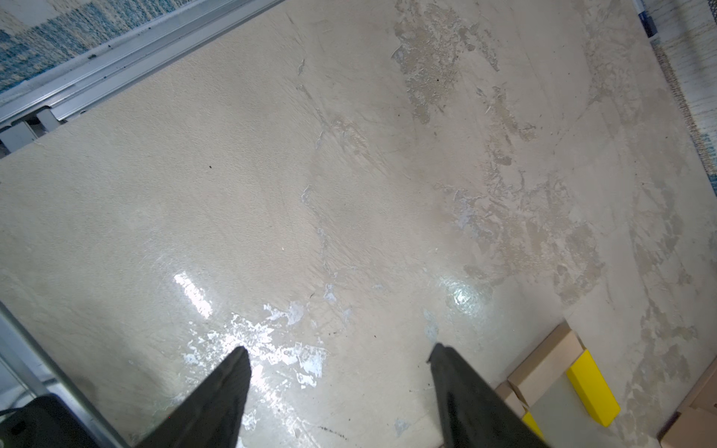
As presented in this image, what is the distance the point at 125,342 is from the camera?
0.198 m

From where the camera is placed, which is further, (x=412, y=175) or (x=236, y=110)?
(x=412, y=175)

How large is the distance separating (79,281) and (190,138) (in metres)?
0.132

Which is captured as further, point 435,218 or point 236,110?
point 435,218

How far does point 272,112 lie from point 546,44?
32.3 centimetres

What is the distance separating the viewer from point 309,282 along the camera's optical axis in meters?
0.231

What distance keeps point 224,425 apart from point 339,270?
0.530 ft

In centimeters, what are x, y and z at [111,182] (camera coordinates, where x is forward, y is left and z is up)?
(19.8, 18.8, 2.6)

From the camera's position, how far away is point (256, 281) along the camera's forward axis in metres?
0.221

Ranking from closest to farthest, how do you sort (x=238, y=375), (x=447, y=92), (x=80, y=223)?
(x=238, y=375) < (x=80, y=223) < (x=447, y=92)

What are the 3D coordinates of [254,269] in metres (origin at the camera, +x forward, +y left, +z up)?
(0.221, 0.084, -0.042)

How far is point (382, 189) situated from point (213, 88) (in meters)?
0.171

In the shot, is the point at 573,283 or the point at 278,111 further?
the point at 573,283

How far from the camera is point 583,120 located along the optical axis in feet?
0.997

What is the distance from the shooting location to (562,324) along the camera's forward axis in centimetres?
29.5

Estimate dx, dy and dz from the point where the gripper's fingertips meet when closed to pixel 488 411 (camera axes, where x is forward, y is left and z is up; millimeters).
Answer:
(-30, -36, 3)

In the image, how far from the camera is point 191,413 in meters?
0.065

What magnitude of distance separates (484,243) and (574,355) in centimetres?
16.0

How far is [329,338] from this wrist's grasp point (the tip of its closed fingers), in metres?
0.151

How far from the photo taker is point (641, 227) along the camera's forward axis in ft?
1.058

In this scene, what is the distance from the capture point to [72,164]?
192 millimetres

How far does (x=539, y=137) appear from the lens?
0.290 m

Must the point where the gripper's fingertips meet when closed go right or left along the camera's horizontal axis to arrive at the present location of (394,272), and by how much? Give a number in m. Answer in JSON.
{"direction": "right", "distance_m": 0.044}

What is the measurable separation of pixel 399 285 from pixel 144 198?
234 millimetres

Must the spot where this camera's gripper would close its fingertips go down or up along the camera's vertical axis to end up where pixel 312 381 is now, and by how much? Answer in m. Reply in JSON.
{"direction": "down", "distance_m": 0.090}

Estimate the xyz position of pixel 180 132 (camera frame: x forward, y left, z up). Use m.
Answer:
(0.210, 0.141, 0.067)

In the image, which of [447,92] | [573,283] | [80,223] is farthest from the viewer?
[573,283]
